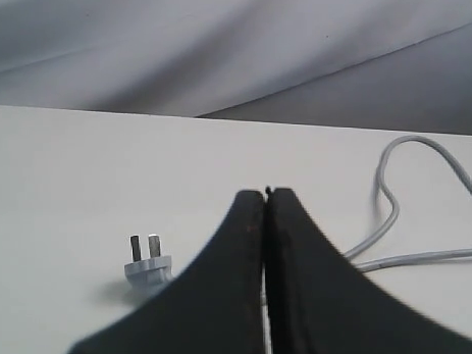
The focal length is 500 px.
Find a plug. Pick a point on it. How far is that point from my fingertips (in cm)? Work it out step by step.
Where the fingertips would meet: at (267, 245), depth ≈ 12.0 cm
Plug: at (148, 276), depth ≈ 38.6 cm
Ahead = object depth - fingertip depth = 38.6 - 12.0 = 26.6 cm
Right of the fingertips ≈ -8.8 cm
Down from the fingertips ≈ 9.4 cm
Straight-line distance = sqrt(ahead^2 + right^2 + down^2) = sqrt(26.6^2 + (-8.8)^2 + 9.4^2) = 29.6 cm
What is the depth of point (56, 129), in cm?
65.9
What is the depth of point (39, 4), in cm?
85.6
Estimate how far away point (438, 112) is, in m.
1.035
